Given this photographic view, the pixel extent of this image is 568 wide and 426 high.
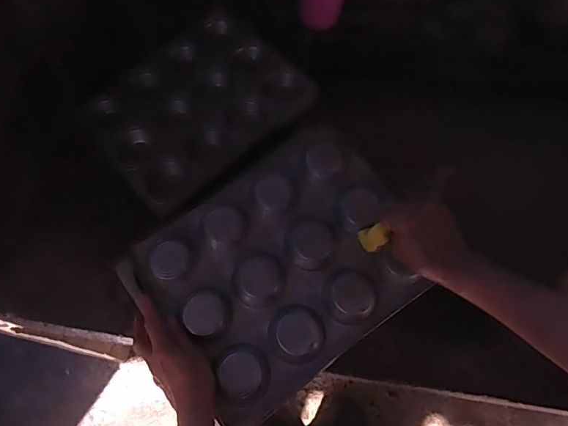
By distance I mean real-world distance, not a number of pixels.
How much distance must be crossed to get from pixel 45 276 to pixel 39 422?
0.971m

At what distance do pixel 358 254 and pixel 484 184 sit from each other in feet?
1.418

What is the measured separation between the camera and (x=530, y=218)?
2.675 ft

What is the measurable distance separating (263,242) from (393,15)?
522mm

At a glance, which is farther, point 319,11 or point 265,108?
point 319,11

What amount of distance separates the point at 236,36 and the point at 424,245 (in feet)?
1.564

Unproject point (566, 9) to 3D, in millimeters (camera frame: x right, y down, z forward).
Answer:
(455, -328, 724)

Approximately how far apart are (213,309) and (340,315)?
0.149 meters

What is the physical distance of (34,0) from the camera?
574mm

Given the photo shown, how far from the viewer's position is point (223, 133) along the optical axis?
642 mm

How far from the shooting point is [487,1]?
0.740m

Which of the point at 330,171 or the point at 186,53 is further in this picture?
the point at 186,53

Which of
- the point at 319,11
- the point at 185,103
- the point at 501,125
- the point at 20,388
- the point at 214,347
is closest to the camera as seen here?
the point at 214,347

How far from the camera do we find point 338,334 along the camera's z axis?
50.0cm

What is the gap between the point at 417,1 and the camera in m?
0.770

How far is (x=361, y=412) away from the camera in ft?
3.993

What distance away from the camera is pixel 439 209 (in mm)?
492

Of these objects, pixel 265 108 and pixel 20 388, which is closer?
pixel 265 108

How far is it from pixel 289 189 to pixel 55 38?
422 millimetres

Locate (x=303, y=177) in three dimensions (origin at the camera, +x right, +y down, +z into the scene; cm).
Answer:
(2.3, -4.6, 55.0)

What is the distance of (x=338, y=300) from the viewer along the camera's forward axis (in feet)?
1.672

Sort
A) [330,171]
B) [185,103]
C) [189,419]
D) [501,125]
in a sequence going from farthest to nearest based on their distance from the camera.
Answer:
[501,125], [185,103], [330,171], [189,419]

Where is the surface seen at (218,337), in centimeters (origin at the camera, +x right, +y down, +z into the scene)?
(-7.6, 14.3, 48.7)
